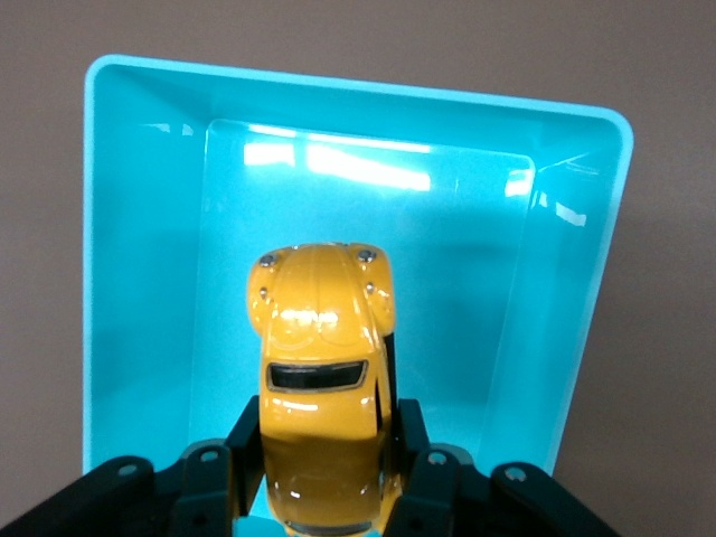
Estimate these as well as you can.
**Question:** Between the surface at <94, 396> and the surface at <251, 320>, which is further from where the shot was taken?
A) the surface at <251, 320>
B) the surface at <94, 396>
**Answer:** B)

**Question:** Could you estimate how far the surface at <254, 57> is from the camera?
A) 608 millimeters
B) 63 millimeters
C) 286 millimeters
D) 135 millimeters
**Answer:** C)

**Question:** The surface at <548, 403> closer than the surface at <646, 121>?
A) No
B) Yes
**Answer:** B)

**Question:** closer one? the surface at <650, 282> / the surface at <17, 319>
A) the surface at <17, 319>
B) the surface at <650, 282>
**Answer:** B)

